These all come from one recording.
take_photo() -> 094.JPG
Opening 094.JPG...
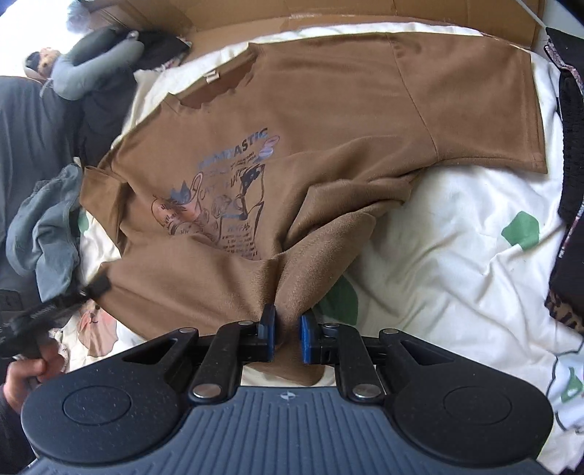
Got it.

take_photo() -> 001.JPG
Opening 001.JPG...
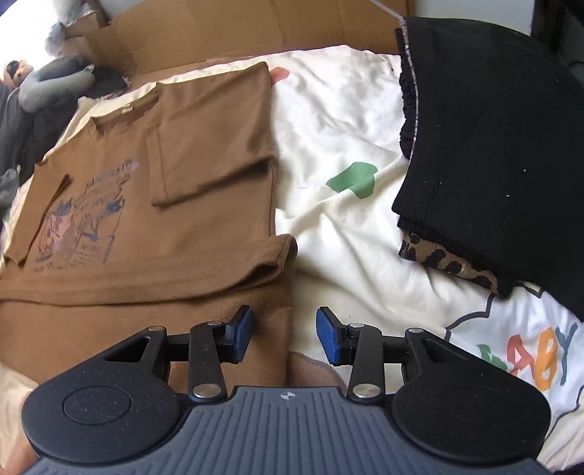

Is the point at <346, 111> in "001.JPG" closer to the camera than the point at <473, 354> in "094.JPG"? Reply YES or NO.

NO

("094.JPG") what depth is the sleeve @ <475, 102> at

21.4 centimetres

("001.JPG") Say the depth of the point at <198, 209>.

23.7 centimetres

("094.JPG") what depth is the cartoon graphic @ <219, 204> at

33.4 centimetres

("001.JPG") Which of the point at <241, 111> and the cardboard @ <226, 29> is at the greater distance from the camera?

the cardboard @ <226, 29>

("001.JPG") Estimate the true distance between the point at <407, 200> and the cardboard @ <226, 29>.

52.0 centimetres

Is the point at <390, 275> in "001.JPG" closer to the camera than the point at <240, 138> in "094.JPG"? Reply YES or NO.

YES

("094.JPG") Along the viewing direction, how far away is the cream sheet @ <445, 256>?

21.9 centimetres

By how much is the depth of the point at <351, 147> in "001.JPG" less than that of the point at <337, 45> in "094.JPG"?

6.9 centimetres

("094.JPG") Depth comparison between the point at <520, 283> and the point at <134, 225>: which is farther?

the point at <134, 225>

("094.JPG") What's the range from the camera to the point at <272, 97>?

33.2 centimetres

